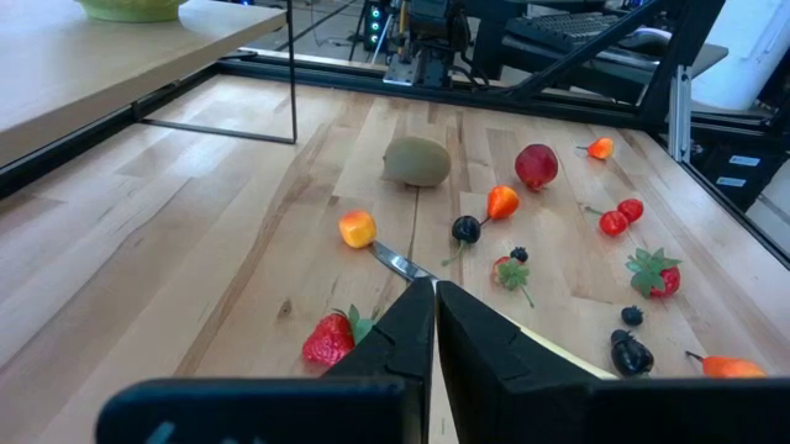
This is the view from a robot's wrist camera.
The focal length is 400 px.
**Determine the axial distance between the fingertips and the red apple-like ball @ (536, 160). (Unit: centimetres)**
Along the gripper's pointing direction, the red apple-like ball @ (536, 160) lies ahead of the fingertips by 34.3 cm.

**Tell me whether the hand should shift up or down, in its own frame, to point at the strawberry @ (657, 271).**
In the gripper's frame, pointing straight at the strawberry @ (657, 271) requires the gripper to move down.

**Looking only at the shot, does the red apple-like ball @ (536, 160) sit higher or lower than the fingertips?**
In the shot, the red apple-like ball @ (536, 160) appears higher than the fingertips.

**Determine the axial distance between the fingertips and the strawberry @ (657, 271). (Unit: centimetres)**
Along the gripper's pointing direction, the strawberry @ (657, 271) lies ahead of the fingertips by 19.4 cm.

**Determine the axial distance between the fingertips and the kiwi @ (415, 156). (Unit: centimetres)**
Along the gripper's pointing direction, the kiwi @ (415, 156) lies ahead of the fingertips by 31.7 cm.

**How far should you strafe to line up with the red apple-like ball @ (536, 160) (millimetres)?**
With respect to the gripper tips, the lateral displacement of the red apple-like ball @ (536, 160) is 140 mm right.

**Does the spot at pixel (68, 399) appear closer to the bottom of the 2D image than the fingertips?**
Yes.

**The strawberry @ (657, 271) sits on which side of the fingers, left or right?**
Compared with the jaws, the strawberry @ (657, 271) is off to the right.

